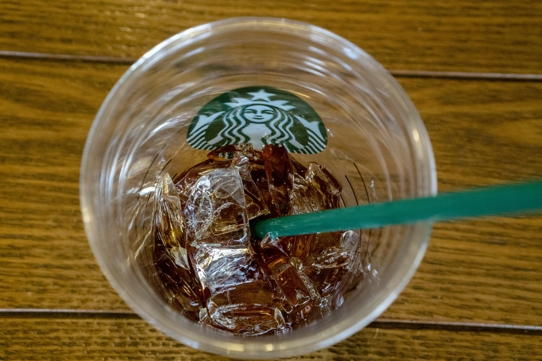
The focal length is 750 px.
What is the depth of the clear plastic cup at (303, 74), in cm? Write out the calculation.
Edge pixels: (79, 187), (435, 187)
True size: about 12.4 cm
Size in pixels = 435 - 79 = 356 px
Distance from the camera = focal length * true size / size in pixels = 750 * 12.4 / 356 = 26.1 cm
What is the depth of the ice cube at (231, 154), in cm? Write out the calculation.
Edge pixels: (206, 155), (262, 160)
True size: about 2.2 cm
Size in pixels = sqrt((262 - 206)^2 + (160 - 155)^2) = 56 px
Distance from the camera = focal length * true size / size in pixels = 750 * 2.2 / 56 = 29.5 cm
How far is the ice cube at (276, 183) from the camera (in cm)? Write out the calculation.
Edge pixels: (271, 143), (287, 214)
True size: about 2.8 cm
Size in pixels = sqrt((287 - 271)^2 + (214 - 143)^2) = 73 px
Distance from the camera = focal length * true size / size in pixels = 750 * 2.8 / 73 = 28.8 cm
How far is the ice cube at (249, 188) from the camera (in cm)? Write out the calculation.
Edge pixels: (238, 151), (259, 216)
True size: about 2.7 cm
Size in pixels = sqrt((259 - 238)^2 + (216 - 151)^2) = 68 px
Distance from the camera = focal length * true size / size in pixels = 750 * 2.7 / 68 = 29.8 cm
